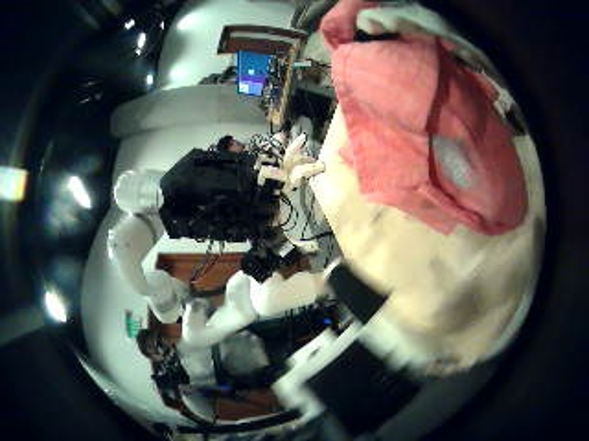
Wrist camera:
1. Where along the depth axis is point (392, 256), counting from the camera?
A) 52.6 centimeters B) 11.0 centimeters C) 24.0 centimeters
C)
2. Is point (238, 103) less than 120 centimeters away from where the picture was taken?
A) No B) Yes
A)
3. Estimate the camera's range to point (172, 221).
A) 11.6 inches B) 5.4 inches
B)
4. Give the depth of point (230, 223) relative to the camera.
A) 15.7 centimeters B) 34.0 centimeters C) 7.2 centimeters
A)
